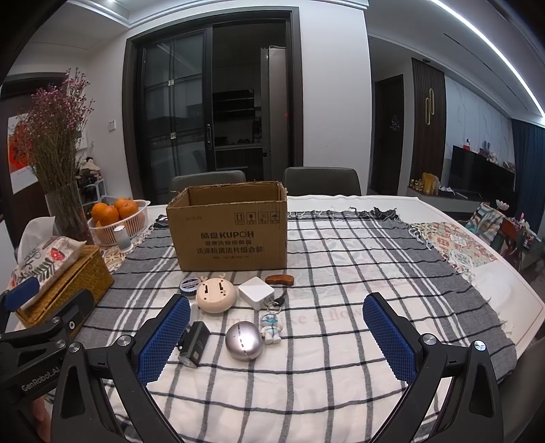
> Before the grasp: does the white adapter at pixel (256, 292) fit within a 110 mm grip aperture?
yes
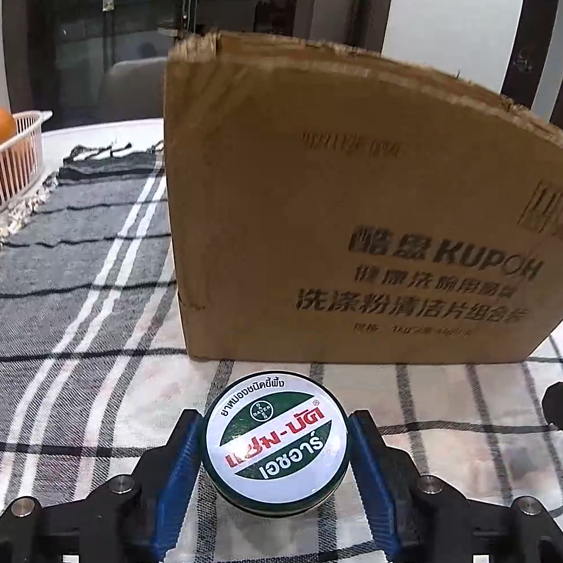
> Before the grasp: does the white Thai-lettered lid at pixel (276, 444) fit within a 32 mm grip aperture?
no
